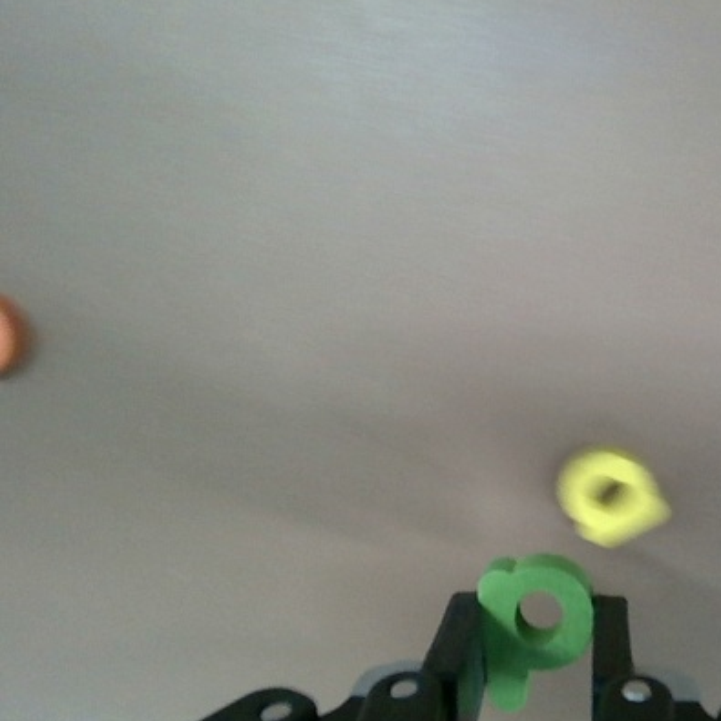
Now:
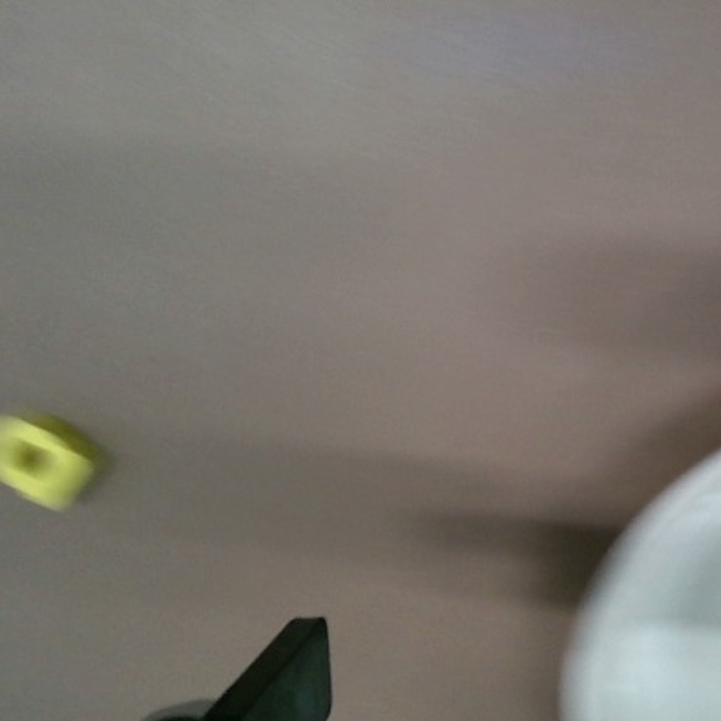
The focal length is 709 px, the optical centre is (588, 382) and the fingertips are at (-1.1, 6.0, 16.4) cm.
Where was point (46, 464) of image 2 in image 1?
[626, 499]
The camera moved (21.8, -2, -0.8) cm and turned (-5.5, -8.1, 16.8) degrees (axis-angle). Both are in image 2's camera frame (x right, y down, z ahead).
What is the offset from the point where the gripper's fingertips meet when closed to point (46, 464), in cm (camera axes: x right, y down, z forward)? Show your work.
Match in image 1: (626, 499)
Lens distortion: small
Without the rotation = (626, 499) rotated by (5.5, 8.1, -16.8) degrees = (749, 402)
Shift in x = 749 - 46 = 703 px
Pixels from centre = 749 - 588 = 161 px
Depth = (focal length * move right - pixels from centre * move ahead) / shift = (709 * 21.8 - 161 * (-0.8)) / 703 = (15456.2 - (-128.8)) / 703 = 15585 / 703 = 22.2 cm
Right of the camera ≈ -17.2 cm
Down from the camera ≈ 2.6 cm
From the fingertips = (right, down, depth) - fingertips = (-17.2, 2.6, 22.2) - (-1.1, 6.0, 16.4) = (-16.1, -3.4, 5.8) cm
Is that point where the fingertips would close? no
